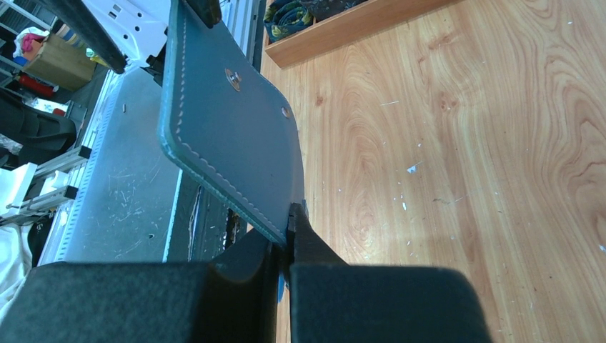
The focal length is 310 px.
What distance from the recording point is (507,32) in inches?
13.15

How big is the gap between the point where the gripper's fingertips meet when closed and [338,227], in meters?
0.21

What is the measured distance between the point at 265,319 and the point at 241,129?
0.05 m

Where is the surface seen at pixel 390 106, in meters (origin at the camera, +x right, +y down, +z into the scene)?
(0.111, -0.078, 0.376)

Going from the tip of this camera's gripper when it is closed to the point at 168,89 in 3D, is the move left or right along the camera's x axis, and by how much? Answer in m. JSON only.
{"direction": "left", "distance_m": 0.023}

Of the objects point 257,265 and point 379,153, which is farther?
point 379,153

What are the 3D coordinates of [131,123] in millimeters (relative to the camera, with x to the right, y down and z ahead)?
(-406, -111, 737)

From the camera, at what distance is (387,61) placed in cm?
40.5

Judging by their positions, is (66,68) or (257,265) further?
(66,68)

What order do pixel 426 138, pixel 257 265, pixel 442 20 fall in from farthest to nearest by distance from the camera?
pixel 442 20 > pixel 426 138 > pixel 257 265

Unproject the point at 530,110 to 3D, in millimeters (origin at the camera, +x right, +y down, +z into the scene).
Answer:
(221, -57, 292)

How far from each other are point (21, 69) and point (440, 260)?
4545mm

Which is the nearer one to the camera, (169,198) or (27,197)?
(169,198)

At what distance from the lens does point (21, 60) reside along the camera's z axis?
329.6 cm

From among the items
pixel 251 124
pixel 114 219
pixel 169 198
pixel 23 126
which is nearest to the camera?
pixel 251 124

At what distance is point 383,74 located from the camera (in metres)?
0.40

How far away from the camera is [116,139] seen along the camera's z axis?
753 mm

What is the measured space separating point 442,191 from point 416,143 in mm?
62

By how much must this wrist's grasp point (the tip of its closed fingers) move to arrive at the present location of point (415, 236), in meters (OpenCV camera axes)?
(0.120, 0.046, 0.155)

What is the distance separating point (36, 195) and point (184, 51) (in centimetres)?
110.1

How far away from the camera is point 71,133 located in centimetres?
253.6

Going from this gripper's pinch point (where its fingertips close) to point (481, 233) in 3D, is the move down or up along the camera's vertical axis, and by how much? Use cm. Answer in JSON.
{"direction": "down", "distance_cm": 3.8}

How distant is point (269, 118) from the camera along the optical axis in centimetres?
12.4

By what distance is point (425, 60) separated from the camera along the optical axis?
375 mm

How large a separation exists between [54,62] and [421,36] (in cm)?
414.7

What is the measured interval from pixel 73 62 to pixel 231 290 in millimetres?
4398

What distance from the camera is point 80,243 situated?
25.39 inches
